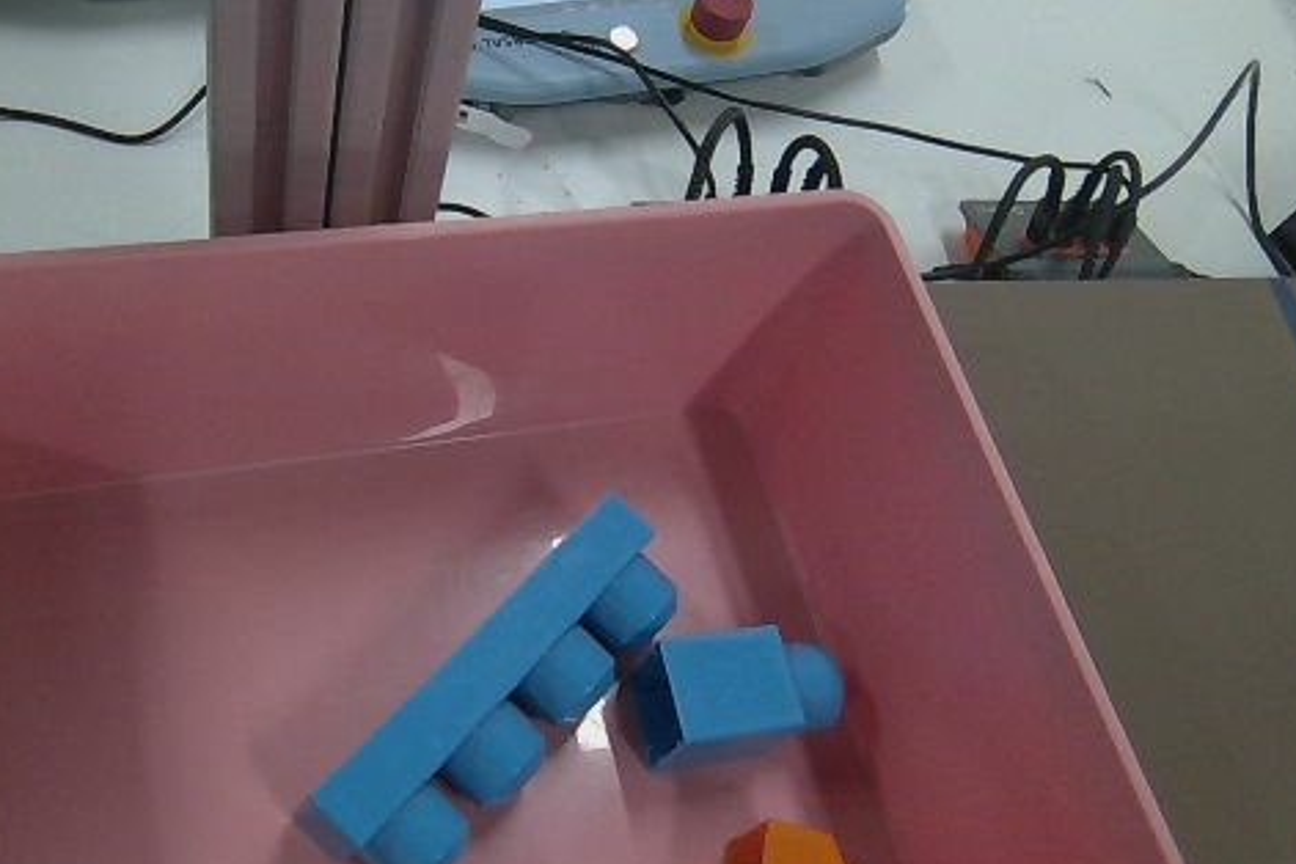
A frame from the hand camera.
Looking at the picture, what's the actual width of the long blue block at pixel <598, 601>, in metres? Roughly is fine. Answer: I'd say 0.03 m.
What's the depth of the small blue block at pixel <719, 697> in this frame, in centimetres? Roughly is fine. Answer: About 36 cm.
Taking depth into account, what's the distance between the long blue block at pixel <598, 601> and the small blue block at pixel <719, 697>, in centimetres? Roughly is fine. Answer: Around 4 cm, point to point.
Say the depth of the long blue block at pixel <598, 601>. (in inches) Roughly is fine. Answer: Estimated at 15 in.
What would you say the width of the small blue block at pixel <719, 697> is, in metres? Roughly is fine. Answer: It's about 0.04 m across.
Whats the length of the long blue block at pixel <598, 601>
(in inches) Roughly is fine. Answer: Best guess, 5 in.
